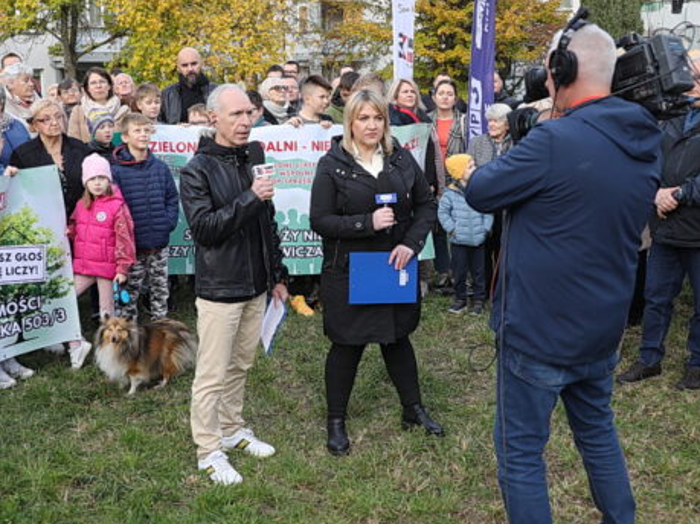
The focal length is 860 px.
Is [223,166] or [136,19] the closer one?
[223,166]

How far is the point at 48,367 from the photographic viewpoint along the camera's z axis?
270 inches

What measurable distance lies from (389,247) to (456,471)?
1350mm

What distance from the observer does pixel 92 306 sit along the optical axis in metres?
8.33

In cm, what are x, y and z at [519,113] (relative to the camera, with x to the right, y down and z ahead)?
(69, -60, 351)

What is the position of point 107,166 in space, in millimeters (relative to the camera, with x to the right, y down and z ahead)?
(-2003, -787, 7119)

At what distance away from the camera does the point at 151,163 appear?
25.1ft

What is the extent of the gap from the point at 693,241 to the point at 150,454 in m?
3.90

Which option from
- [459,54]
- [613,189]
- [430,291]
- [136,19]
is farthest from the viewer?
[459,54]

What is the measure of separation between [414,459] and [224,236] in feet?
5.70

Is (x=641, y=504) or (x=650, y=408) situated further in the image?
(x=650, y=408)

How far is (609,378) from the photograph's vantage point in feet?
11.8

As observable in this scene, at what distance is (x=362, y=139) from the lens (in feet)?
16.7

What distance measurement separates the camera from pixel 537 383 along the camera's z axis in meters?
3.39

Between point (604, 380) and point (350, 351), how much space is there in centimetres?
197

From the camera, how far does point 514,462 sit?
347 centimetres

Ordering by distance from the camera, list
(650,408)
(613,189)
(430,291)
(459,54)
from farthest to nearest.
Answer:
(459,54) > (430,291) > (650,408) > (613,189)

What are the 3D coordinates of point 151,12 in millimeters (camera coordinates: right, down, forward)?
(-6076, -7639, 26456)

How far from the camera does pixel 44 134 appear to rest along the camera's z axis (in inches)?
287

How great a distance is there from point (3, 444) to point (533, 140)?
3.75 metres

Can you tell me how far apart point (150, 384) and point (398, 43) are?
4.11 meters

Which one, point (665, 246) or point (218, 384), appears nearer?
point (218, 384)

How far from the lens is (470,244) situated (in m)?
8.53
